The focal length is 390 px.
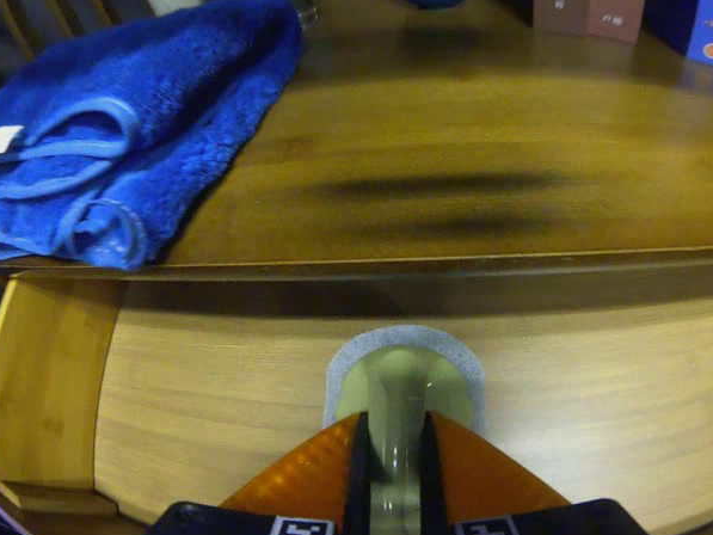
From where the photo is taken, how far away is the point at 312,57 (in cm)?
19.8

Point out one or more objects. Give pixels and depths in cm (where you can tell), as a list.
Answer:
- countertop (558,117): 13.1 cm
- folded blue towel (140,129): 10.8 cm
- wooden drawer (42,379)

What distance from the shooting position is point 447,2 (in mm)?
210

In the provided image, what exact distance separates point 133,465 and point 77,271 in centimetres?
17.6

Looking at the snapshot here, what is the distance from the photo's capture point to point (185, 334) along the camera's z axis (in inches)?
9.86

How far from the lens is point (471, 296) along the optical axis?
0.217m

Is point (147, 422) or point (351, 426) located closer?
point (351, 426)

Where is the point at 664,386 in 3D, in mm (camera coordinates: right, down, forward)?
(172, 80, 161)

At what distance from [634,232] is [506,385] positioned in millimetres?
125

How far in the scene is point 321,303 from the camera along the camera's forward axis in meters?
0.238

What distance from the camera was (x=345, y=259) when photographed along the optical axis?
11.2 centimetres

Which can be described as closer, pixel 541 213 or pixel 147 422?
pixel 541 213

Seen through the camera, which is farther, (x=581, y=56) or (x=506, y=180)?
(x=581, y=56)

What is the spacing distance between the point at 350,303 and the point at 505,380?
0.338 feet

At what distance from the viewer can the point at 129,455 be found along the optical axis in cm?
21.3

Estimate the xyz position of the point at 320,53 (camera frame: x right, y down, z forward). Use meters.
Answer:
(-0.025, -0.145, 0.200)

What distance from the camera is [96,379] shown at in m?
0.240

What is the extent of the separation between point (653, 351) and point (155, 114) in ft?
0.894
